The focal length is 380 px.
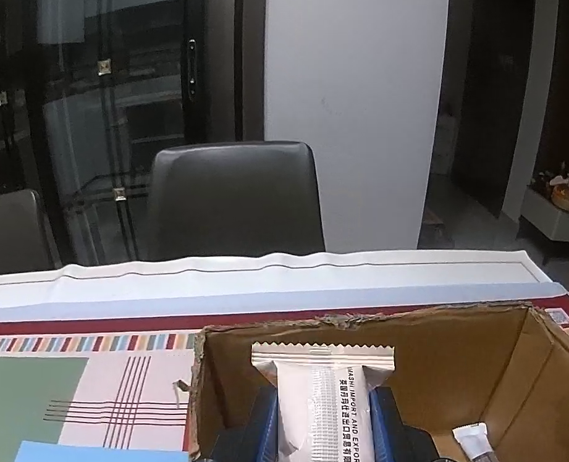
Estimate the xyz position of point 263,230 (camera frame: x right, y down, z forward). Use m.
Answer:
(-0.046, -0.003, 0.829)

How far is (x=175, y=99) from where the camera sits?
1296mm

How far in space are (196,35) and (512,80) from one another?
2.299 metres

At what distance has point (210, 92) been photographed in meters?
1.277

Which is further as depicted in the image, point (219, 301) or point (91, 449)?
point (219, 301)

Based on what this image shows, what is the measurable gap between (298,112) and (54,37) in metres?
1.014

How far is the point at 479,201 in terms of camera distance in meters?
2.904

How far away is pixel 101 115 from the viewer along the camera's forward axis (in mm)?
1302

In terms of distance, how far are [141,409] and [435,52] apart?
51.39 inches

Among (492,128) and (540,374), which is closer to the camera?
(540,374)

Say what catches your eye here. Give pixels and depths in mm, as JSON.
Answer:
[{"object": "open cardboard box", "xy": [452, 351], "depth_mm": 237}, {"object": "silver-white snack packet", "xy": [325, 425], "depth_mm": 96}, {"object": "patterned tablecloth", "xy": [20, 438], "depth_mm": 281}, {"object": "thin white stick packet", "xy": [480, 447], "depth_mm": 246}]

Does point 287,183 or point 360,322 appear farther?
point 287,183

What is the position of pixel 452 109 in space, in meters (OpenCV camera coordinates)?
(1.538, -1.214, 3.241)

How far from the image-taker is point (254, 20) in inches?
42.88

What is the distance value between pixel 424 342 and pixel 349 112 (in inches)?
43.73

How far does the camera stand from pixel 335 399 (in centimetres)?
10.2

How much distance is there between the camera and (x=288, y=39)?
3.660ft

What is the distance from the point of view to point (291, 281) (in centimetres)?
53.0
